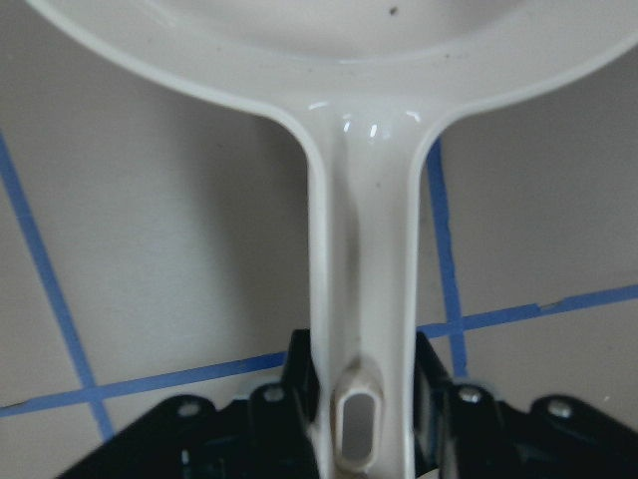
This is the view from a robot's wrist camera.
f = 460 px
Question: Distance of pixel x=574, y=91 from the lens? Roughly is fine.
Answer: 268 mm

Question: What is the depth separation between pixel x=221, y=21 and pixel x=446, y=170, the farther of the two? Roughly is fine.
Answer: 128 mm

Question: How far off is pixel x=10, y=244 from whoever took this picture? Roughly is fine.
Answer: 265 mm

